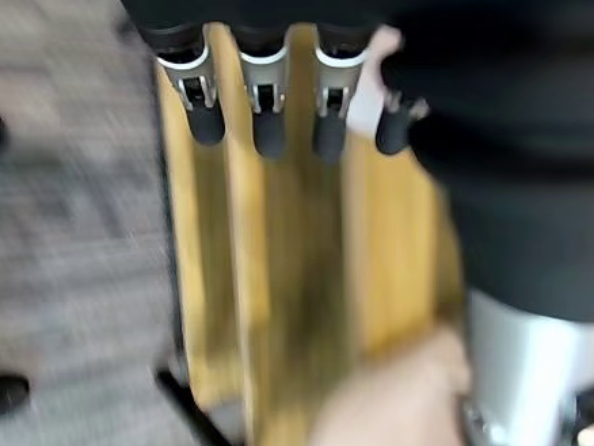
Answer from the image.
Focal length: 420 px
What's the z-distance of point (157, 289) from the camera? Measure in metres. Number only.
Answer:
0.662
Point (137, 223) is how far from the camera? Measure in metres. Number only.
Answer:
0.635
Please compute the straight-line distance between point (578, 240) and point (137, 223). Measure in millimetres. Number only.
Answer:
618
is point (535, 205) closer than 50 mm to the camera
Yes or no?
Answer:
no
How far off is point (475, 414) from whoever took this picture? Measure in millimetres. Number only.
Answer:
178
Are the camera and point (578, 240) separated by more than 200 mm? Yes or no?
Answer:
no
